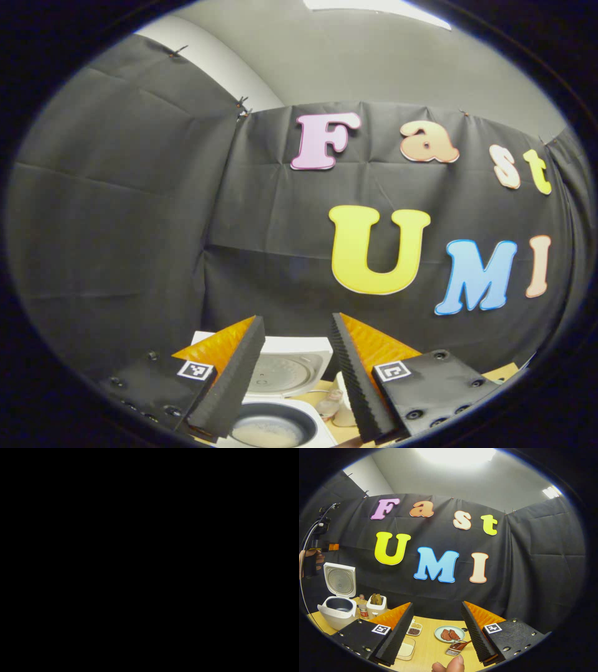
> In this picture, how far from the camera is the small bottle at (362, 607)? Measure in millimeters.
366
> What depth would a depth sensor at the camera report for pixel (364, 607)? Measure in millimeters.
371
> Does the white toaster at (377, 606) or pixel (456, 606) sit farther from the camera?
pixel (456, 606)
> How far off is pixel (384, 578) from whoever took this picture? Measure in millimeters.
706
> Pixel (357, 545) or pixel (375, 620), which one's closer?
pixel (375, 620)
